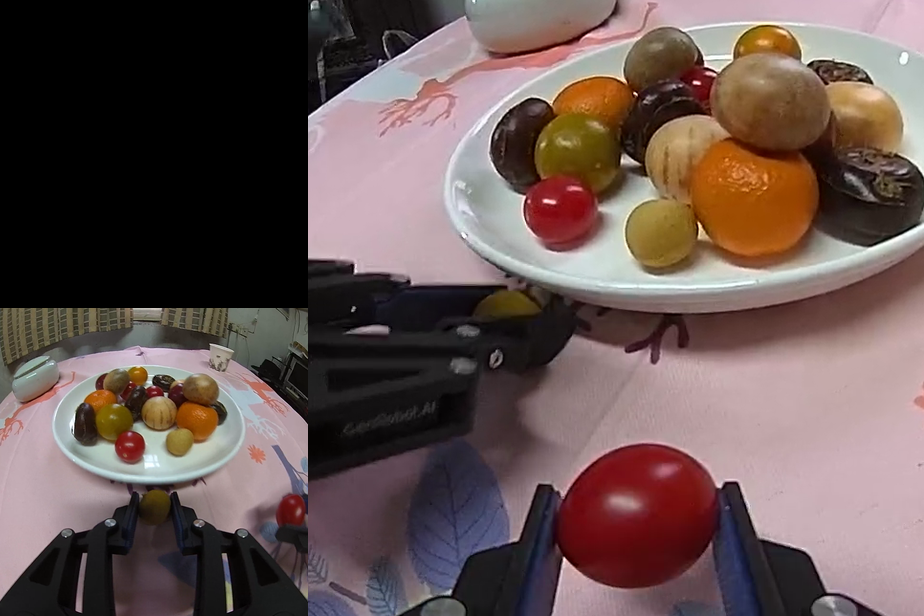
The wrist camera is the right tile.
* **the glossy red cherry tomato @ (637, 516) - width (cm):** 3
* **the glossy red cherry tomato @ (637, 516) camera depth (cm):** 10
